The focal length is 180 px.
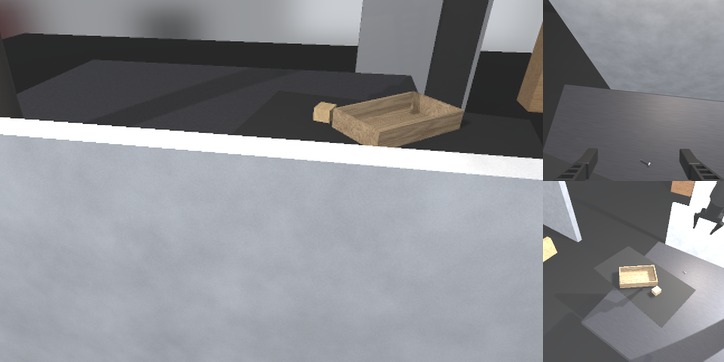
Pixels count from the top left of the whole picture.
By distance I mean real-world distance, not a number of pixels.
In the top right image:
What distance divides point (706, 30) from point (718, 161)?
0.296m

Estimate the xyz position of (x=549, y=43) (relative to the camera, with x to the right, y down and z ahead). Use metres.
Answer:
(-0.773, -0.434, 1.657)

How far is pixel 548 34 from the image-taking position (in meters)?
1.698

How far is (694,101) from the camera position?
1.385 feet

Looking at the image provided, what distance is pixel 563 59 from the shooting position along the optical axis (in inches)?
61.72

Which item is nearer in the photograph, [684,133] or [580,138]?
[684,133]

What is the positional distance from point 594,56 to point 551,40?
4.143 feet

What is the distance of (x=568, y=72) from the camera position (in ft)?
4.945

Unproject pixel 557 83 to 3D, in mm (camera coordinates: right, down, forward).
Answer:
(-625, -57, 1483)

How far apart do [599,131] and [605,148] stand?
44 millimetres

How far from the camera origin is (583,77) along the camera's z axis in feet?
4.823

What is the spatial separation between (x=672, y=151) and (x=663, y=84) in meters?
0.394

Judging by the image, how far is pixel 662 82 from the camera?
2.404ft

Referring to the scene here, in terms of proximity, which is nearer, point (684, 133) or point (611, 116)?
point (684, 133)

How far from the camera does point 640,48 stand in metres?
0.528

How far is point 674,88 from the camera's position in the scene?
30.21 inches
